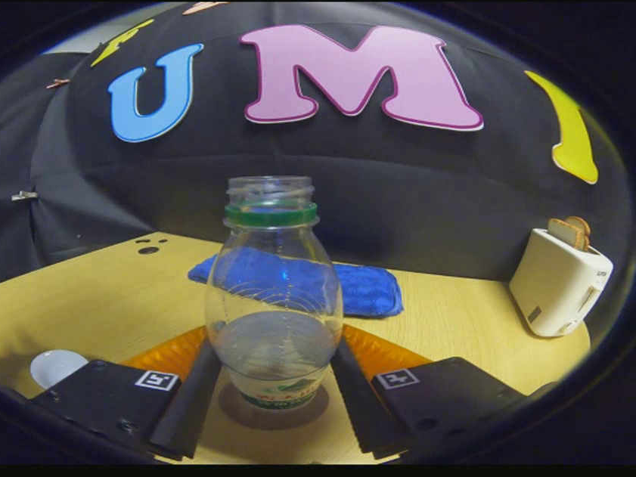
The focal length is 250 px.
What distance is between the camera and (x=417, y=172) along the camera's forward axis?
18.18 inches

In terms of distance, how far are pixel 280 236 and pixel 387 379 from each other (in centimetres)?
7.6

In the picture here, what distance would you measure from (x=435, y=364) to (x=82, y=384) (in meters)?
0.141

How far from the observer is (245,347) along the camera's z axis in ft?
0.310

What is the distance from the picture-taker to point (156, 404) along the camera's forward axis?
48 millimetres

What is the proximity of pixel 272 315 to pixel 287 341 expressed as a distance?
1.6 cm

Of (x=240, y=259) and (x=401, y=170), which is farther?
(x=401, y=170)

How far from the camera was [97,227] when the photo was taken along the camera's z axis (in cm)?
56.7

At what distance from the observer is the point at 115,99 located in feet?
1.469

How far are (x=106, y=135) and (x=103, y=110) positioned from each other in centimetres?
11.0

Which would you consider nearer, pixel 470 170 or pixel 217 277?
pixel 217 277

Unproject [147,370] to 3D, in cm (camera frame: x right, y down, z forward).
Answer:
(-6.9, 6.3, 7.2)

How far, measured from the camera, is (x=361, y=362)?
0.102 metres

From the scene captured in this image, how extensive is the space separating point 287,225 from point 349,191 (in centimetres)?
43.7

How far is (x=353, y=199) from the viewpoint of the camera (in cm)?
51.6

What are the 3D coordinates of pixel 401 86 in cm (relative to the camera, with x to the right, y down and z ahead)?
(18.5, -34.1, 39.0)

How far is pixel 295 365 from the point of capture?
9.9 centimetres

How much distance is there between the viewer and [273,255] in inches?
3.77

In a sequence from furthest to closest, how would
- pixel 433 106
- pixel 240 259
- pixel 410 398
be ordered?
1. pixel 433 106
2. pixel 240 259
3. pixel 410 398

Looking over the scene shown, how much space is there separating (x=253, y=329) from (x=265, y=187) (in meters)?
0.066

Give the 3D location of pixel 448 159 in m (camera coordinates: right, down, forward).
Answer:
(0.270, -0.183, 0.433)

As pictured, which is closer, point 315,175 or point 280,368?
point 280,368

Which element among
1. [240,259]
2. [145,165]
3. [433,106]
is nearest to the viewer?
[240,259]
